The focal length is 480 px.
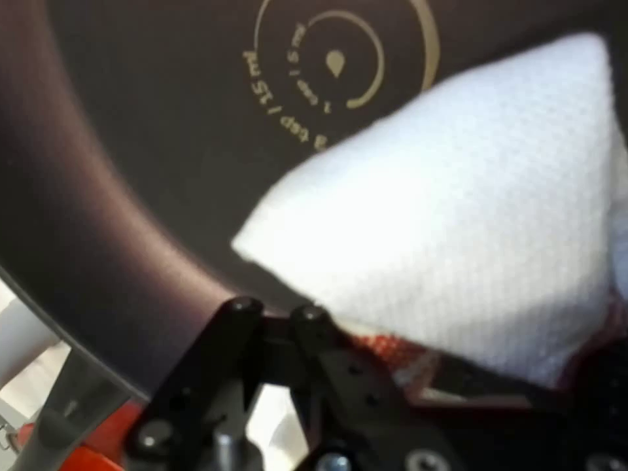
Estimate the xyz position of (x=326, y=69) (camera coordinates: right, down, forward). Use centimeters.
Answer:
(0.4, -5.4, 15.6)

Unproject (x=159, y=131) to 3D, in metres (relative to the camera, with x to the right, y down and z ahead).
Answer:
(-0.064, -0.043, 0.197)

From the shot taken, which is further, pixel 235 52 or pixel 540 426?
pixel 235 52

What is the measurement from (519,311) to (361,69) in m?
0.086

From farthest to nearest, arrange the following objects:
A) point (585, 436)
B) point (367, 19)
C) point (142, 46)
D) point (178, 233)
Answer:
point (178, 233)
point (142, 46)
point (367, 19)
point (585, 436)

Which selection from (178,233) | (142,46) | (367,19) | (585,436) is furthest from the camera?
(178,233)

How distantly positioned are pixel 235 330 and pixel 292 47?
94 millimetres

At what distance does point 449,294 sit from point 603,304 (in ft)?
0.113

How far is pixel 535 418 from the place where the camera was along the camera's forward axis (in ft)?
0.321

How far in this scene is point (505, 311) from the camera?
11.2 cm

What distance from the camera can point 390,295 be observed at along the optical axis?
116 millimetres

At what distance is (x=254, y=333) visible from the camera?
0.397 ft

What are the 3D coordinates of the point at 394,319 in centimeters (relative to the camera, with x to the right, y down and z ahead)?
(1.9, 2.0, 11.8)

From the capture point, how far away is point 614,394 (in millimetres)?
97

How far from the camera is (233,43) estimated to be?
0.538 ft

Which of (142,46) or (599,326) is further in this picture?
(142,46)

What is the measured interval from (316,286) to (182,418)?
4.5 centimetres

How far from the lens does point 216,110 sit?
182mm

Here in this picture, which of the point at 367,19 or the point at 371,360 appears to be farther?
the point at 367,19

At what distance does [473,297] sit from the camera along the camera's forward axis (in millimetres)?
113

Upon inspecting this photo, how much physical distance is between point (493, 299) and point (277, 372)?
2.27 inches

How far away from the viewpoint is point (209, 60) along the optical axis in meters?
0.171
